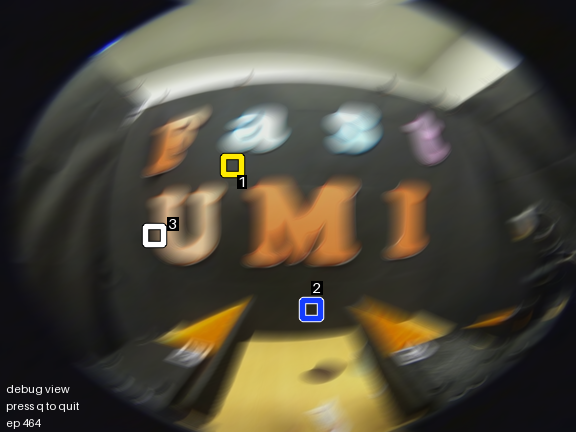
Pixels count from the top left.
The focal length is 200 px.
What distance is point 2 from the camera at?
approximately 68.8 cm

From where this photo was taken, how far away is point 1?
approximately 75.3 cm

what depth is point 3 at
approximately 74.6 cm

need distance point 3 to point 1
approximately 51.9 cm

